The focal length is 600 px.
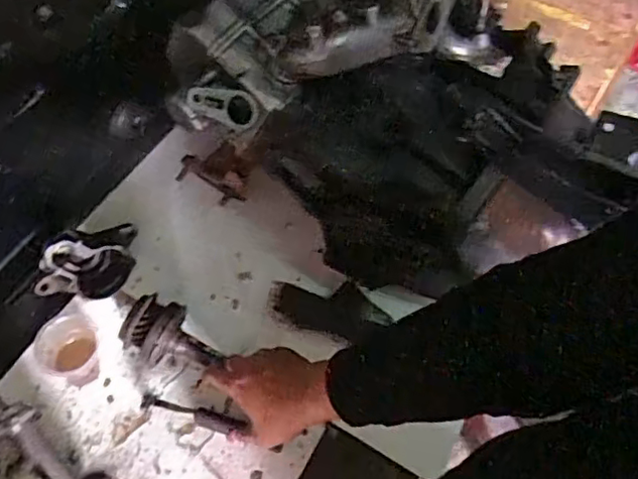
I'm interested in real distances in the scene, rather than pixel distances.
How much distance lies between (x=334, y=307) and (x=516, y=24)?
50.5 centimetres

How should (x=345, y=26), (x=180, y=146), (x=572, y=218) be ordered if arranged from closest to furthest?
(x=345, y=26) < (x=572, y=218) < (x=180, y=146)

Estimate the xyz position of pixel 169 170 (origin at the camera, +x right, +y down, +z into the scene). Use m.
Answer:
(-0.212, -0.098, 0.842)

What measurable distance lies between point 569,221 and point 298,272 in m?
0.345

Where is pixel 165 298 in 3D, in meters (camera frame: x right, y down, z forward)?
(-0.202, 0.076, 0.797)

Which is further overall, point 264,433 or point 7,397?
point 7,397

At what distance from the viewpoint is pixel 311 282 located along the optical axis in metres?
0.815

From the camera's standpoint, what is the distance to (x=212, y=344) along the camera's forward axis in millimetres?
801

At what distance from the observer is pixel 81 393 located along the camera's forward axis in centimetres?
73.7

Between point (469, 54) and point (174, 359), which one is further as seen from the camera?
point (174, 359)

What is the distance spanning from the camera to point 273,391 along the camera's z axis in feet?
2.008

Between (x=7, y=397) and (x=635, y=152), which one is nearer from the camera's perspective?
(x=635, y=152)

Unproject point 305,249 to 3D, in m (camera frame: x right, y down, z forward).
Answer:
(-0.019, 0.012, 0.835)

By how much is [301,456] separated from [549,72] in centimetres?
54.3

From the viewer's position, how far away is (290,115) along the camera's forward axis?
2.102 ft

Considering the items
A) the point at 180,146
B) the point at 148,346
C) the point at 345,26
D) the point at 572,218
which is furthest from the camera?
the point at 180,146

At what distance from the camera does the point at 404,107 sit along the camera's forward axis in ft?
2.072

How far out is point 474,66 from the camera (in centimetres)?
69.2

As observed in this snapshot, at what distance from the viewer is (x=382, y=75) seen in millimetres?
617

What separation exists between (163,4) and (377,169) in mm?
313

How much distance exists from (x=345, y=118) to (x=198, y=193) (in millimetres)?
292

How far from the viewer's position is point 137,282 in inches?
31.23

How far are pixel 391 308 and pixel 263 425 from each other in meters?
0.236
